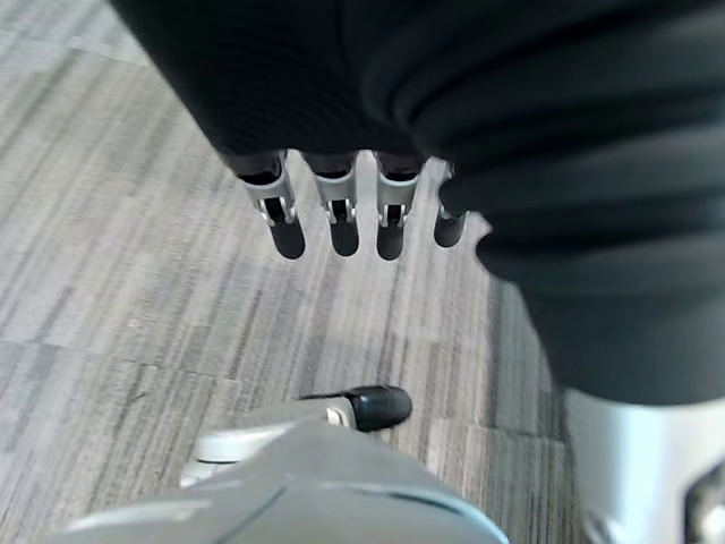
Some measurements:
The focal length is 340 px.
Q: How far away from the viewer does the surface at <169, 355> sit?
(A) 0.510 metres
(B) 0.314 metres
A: A
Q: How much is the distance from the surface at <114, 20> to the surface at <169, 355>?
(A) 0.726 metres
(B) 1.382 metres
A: A
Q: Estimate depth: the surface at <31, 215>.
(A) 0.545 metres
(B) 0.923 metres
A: A
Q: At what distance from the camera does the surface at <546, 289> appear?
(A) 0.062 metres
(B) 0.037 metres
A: A
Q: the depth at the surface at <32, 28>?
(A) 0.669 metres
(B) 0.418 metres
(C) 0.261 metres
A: A
